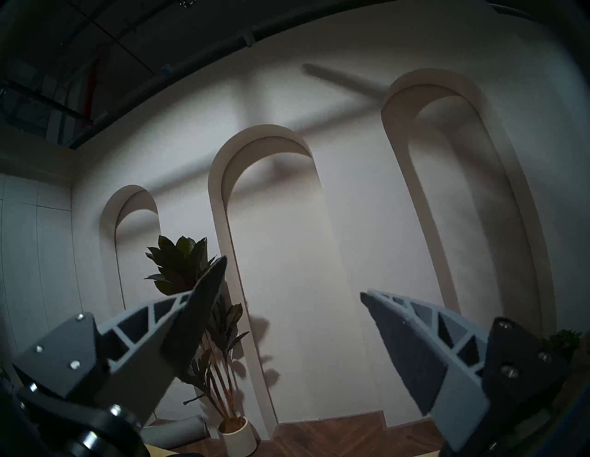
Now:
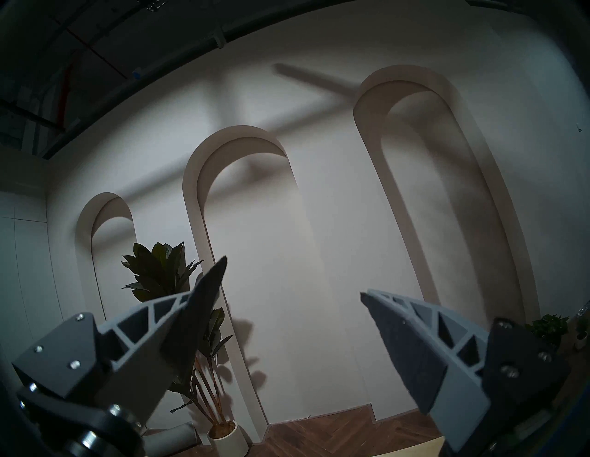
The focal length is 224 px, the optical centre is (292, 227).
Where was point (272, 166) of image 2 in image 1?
[297, 166]
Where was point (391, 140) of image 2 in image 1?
[419, 144]
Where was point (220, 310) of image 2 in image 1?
[239, 305]
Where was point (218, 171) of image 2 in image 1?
[243, 168]
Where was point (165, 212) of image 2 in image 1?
[190, 207]
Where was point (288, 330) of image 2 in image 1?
[304, 331]
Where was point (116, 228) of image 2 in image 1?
[141, 220]
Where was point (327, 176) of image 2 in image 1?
[352, 178]
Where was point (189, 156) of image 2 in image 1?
[215, 153]
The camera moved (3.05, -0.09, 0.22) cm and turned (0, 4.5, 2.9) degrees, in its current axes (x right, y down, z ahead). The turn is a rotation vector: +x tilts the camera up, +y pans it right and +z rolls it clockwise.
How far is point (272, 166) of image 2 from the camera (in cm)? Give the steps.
In image 1: (297, 166)
Lens distortion: small
Without the rotation = (297, 166) rotated by (0, -4.5, -2.9) degrees = (276, 166)
Parallax in x = 276 − 272 = 4 px, too small to triangulate
Estimated depth ≈ 168.8 cm
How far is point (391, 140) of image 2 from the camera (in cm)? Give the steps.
In image 1: (419, 144)
Lens distortion: too large to triangulate
Estimated depth ≈ 156.2 cm
